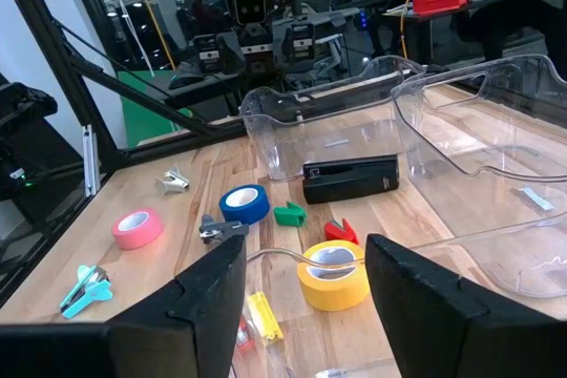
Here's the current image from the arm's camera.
**Question:** To tow the teal staple remover toward the nearer side edge of the picture, do you pull it left?
a) yes
b) no
**Answer:** a) yes

**Question:** If the blue roll at (245,203) slides left in the image, does the sideways gap between it and the teal staple remover get smaller?
a) no
b) yes
**Answer:** b) yes

**Question:** A curtain drawn across the picture starting from the right side would cover which first, the pink tape roll at (138,229) or the blue roll at (245,203)?
a) the pink tape roll
b) the blue roll
**Answer:** b) the blue roll

**Question:** Using top-left origin pixel coordinates, which of the blue roll at (245,203) or the teal staple remover has the maximum vertical coordinate?
a) the teal staple remover
b) the blue roll
**Answer:** a) the teal staple remover

